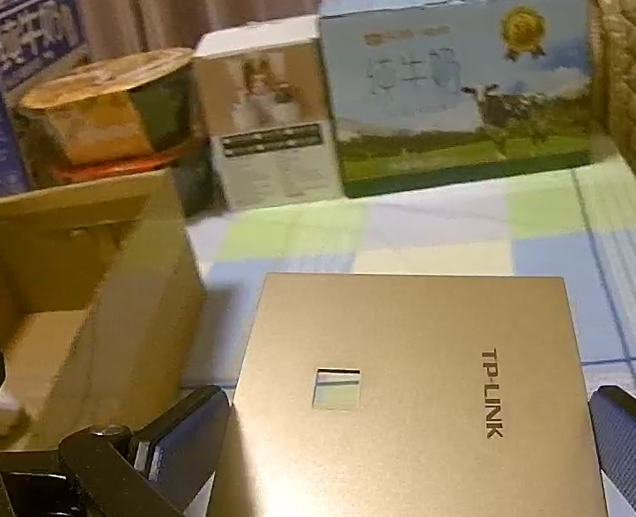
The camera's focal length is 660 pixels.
Judging by depth only, is pixel (457, 289) nearer to the viewer than the flat gold router case @ (412, 403)? Write 1 for yes and 0 for no.
Answer: 0
how far is it the flat gold router case @ (412, 403) to pixel (96, 450)
Answer in cm.
Answer: 7.1 cm
What distance separates pixel (272, 9) from the camera, in cm?
Answer: 161.2 cm
What is the depth value of pixel (544, 463), in cm?
Answer: 12.4 cm
Find out if pixel (500, 503) is farther than 9.4 cm from the camera
Write 1 for yes and 0 for no.
Answer: 1
Could you estimate how far pixel (301, 474) is from the camera, in cm?
Answer: 12.9 cm
